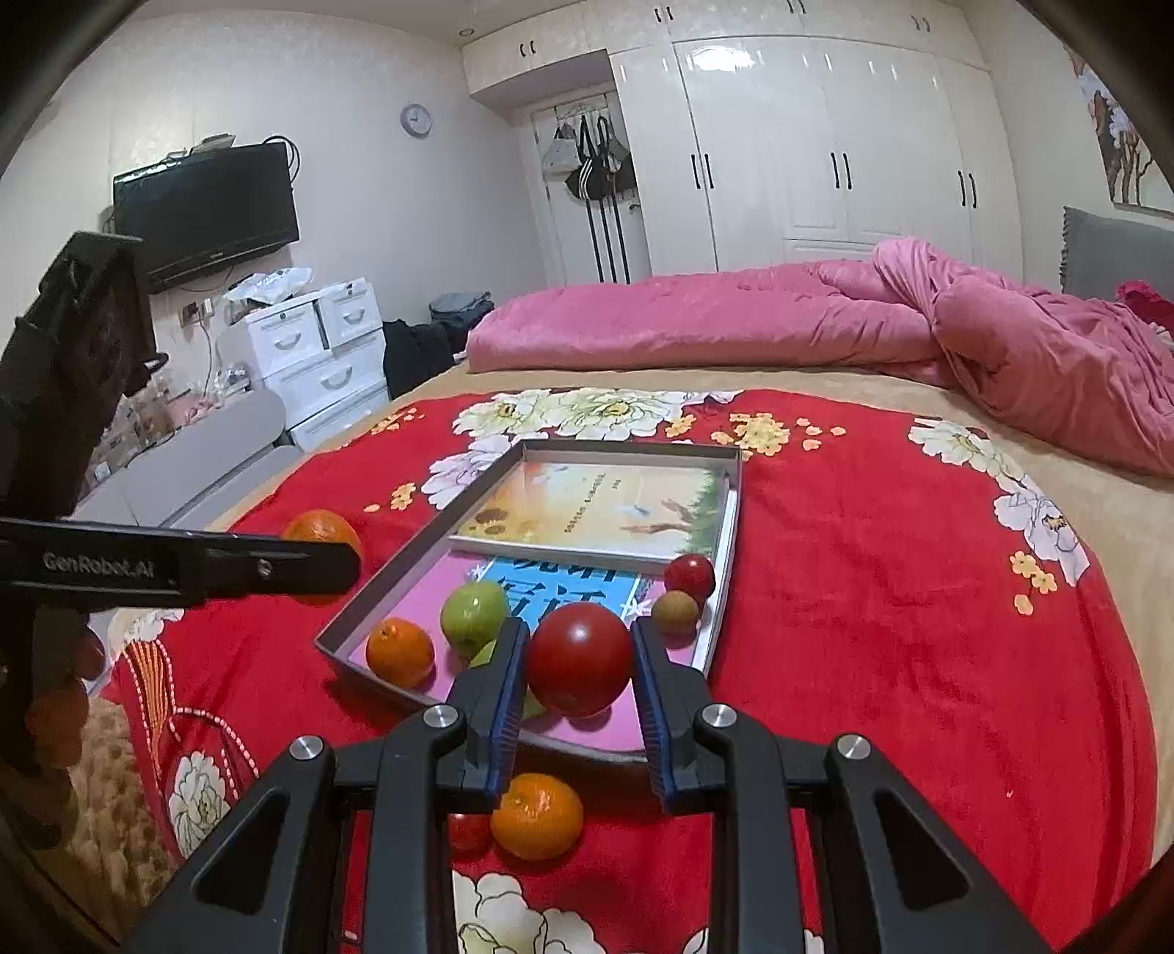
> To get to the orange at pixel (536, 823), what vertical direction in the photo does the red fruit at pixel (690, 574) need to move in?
down
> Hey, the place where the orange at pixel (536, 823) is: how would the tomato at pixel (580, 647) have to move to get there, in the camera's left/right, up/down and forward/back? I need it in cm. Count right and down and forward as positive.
(-1.9, 9.5, 4.9)
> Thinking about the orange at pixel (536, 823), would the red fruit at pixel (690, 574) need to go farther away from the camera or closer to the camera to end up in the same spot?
closer
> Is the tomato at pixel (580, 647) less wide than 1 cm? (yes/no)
no
